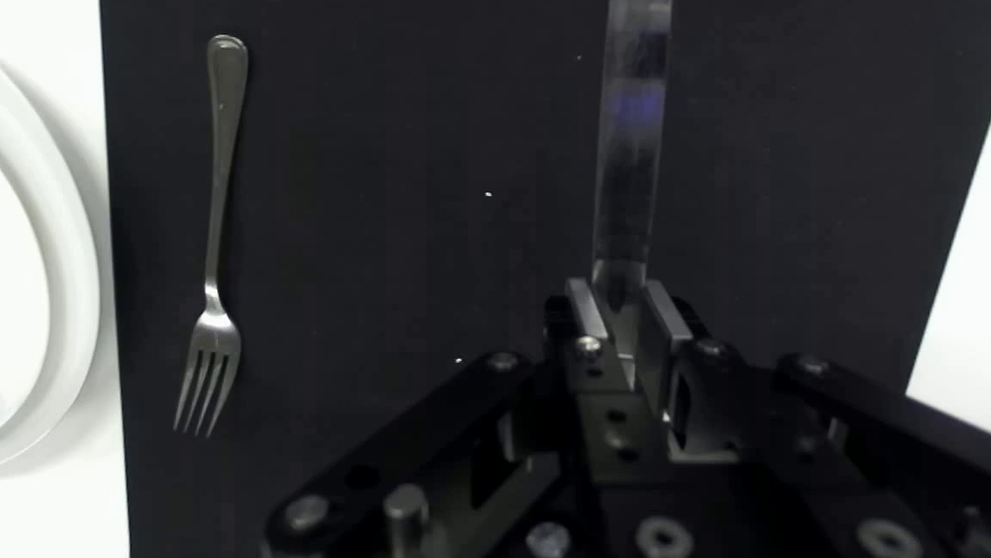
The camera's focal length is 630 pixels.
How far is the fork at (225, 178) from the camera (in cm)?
31.2
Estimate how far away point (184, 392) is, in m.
0.312
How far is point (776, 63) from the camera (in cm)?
25.1
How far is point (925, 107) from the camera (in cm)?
25.0
